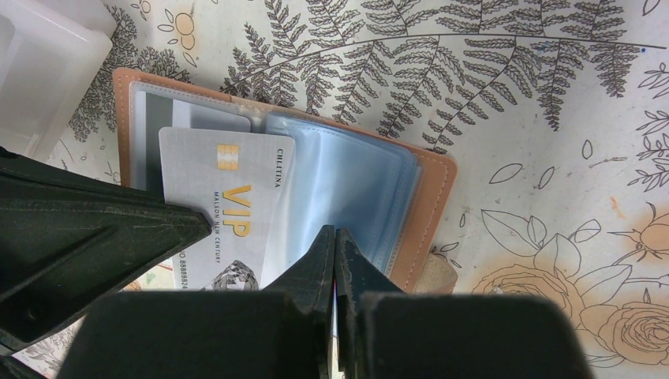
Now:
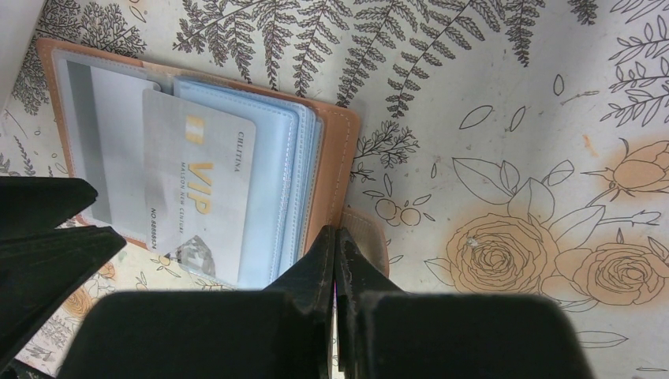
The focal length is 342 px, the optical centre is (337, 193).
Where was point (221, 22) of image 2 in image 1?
[267, 71]
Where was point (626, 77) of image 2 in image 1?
[654, 147]
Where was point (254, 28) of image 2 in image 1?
[298, 79]
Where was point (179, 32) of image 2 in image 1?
[227, 78]
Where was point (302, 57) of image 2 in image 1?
[342, 107]
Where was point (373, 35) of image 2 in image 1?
[411, 93]
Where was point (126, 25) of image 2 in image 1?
[178, 68]
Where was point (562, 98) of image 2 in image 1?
[590, 161]
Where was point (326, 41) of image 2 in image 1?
[365, 95]
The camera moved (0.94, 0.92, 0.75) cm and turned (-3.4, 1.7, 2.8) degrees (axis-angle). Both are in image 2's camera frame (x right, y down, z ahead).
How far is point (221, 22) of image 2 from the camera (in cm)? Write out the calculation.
In image 1: (267, 71)
Lens distortion: small
With the camera's turn undone = (267, 71) rotated by (3.4, -1.7, -2.8) degrees = (248, 51)
Shift in y = 51 - 22 = 29 px
Pixels from centre = 51 - 193 = -142 px
Depth = (focal length * move down - pixels from centre * move ahead) / shift = (342 * 0.92 - (-142) * 0.75) / 29 = (314.64 - (-106.5)) / 29 = 421.14 / 29 = 14.5 cm
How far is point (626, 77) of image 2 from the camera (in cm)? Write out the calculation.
In image 1: (654, 147)
Lens distortion: small
With the camera's turn undone = (654, 147) rotated by (3.4, -1.7, -2.8) degrees = (636, 113)
Shift in y = 113 - 77 = 36 px
Pixels from centre = 113 - 193 = -80 px
Depth = (focal length * move down - pixels from centre * move ahead) / shift = (342 * 0.92 - (-80) * 0.75) / 36 = (314.64 - (-60)) / 36 = 374.64 / 36 = 10.4 cm
